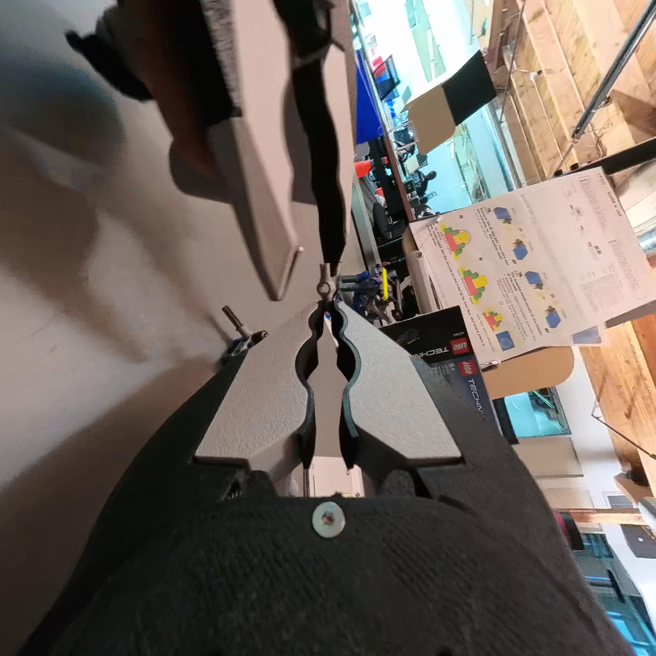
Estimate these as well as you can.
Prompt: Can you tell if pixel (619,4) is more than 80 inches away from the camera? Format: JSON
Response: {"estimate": true}

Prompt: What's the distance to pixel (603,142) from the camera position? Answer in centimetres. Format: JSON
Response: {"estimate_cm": 410.1}

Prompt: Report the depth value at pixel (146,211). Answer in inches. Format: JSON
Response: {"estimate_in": 6.0}

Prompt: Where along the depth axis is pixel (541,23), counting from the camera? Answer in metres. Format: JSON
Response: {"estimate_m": 4.575}

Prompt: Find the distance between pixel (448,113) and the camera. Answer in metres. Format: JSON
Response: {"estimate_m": 1.668}

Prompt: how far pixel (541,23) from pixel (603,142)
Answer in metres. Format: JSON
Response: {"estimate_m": 2.407}

